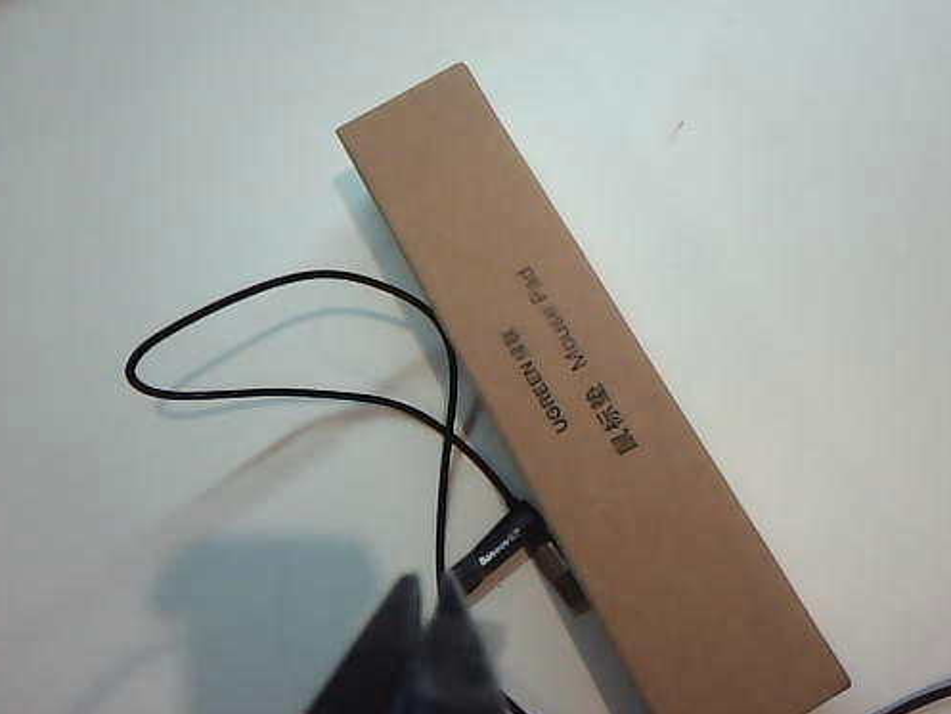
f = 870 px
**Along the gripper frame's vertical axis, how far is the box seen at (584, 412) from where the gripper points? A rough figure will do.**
136 mm down.

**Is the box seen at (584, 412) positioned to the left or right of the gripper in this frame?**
Right.

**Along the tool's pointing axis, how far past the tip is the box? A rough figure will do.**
202 mm.

